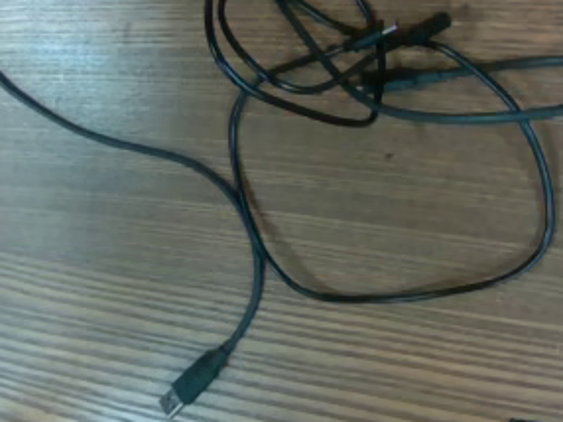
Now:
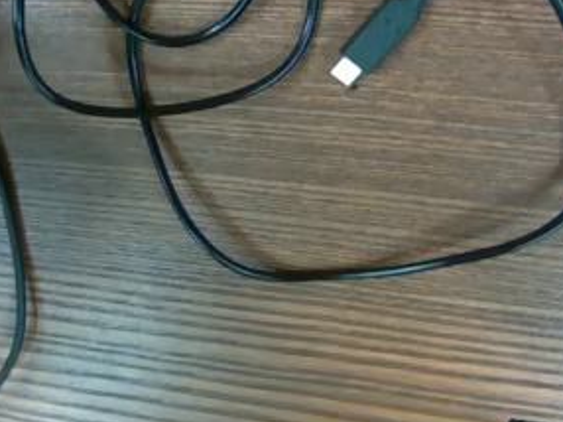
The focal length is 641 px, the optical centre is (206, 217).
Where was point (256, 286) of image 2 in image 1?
[315, 301]
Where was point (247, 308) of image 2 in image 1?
[307, 316]
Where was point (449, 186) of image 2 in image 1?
[456, 225]
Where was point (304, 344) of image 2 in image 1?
[349, 347]
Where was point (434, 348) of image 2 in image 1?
[447, 352]
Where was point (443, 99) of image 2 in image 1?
[450, 164]
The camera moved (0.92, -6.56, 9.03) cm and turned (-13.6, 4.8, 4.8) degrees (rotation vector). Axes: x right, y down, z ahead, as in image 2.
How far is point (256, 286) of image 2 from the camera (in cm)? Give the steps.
In image 1: (315, 301)
Lens distortion: small
With the camera's turn undone = (315, 301) rotated by (13.6, -4.8, -4.8) degrees = (260, 141)
Parallax in y = 141 - 286 = -145 px
Pixels from centre = 141 - 217 = -76 px
Depth = (focal length × move down - pixels from centre × move ahead) / parallax = (641 × (-6.56) - (-76) × 9.03) / (-145) = (-4204.96 - (-686.28)) / (-145) = -3518.68 / (-145) = 24.3 cm
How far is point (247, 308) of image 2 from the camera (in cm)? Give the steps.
In image 1: (307, 316)
Lens distortion: small
With the camera's turn undone = (307, 316) rotated by (13.6, -4.8, -4.8) degrees = (253, 156)
Parallax in y = 156 - 308 = -152 px
Pixels from centre = 156 - 217 = -61 px
Depth = (focal length × move down - pixels from centre × move ahead) / parallax = (641 × (-6.56) - (-61) × 9.03) / (-152) = (-4204.96 - (-550.83)) / (-152) = -3654.13 / (-152) = 24.0 cm
